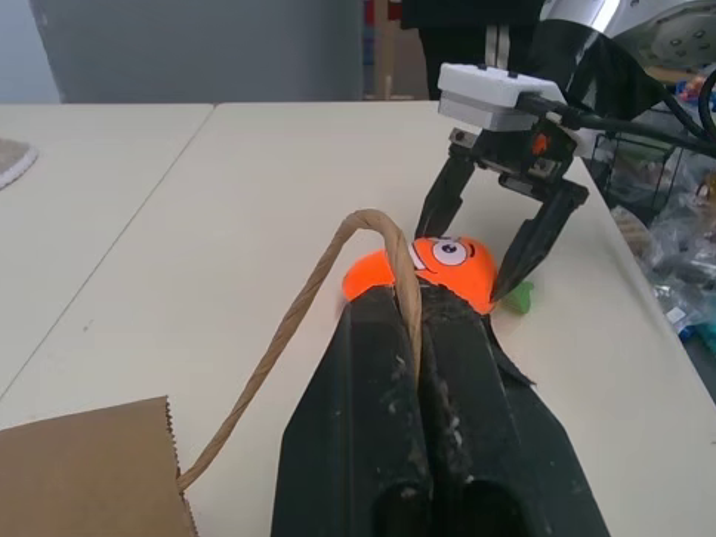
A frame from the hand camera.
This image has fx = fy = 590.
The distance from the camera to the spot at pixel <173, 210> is 19.8in.
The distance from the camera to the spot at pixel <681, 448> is 11.5in.
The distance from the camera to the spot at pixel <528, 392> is 2.7in.
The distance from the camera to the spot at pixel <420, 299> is 3.1in.
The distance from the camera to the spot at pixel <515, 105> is 11.9in.
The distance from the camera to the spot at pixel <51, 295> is 16.1in.
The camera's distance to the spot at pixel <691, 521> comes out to 10.3in.
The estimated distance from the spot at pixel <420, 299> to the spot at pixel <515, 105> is 9.9in.
